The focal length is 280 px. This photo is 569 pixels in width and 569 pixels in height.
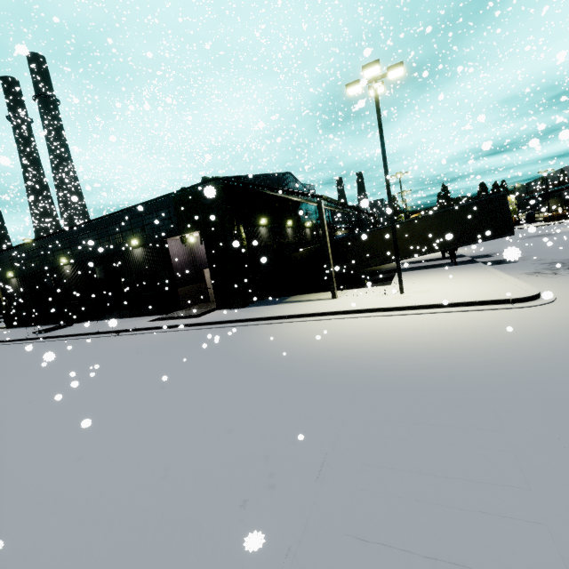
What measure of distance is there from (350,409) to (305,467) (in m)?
1.60

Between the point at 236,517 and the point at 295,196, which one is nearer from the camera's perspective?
the point at 236,517

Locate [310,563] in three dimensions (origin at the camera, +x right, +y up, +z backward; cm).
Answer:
(26, -279, -285)

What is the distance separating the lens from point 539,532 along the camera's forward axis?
9.04ft

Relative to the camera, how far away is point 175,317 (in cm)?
1742

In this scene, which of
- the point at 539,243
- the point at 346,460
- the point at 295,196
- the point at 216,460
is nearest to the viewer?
the point at 346,460

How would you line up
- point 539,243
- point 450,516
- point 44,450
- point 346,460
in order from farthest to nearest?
point 539,243 > point 44,450 > point 346,460 > point 450,516

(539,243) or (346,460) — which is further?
(539,243)

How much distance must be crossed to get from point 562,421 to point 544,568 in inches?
97.4

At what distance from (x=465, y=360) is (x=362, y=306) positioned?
6015mm

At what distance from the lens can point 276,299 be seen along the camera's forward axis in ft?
61.4

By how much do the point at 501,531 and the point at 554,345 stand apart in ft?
18.1

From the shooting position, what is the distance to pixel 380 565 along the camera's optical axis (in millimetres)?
2713

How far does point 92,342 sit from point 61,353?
1.58 m

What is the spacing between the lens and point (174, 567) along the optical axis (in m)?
3.03

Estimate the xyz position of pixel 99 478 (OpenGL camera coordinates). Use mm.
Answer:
(-3016, -3161, -4629)

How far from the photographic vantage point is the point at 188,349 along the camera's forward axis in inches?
446

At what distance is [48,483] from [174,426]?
80.6 inches

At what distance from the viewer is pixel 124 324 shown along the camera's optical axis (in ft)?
62.2

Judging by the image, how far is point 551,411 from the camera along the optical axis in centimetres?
439

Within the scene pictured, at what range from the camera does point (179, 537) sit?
335cm

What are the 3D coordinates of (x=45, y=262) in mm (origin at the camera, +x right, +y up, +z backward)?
(-21527, 1964, -25656)
